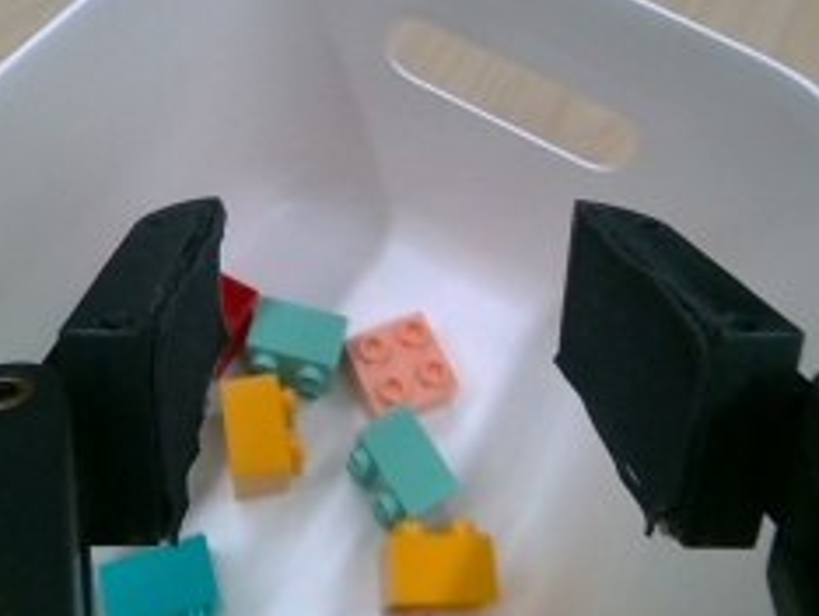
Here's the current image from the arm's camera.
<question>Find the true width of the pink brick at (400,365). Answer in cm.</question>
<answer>Roughly 3.4 cm.</answer>
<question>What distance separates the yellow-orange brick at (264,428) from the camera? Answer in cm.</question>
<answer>Roughly 24.0 cm.</answer>
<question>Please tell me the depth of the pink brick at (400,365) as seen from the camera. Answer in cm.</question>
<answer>Roughly 26.9 cm.</answer>
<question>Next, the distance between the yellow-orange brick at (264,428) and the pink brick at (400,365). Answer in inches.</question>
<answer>Roughly 2.2 in.</answer>
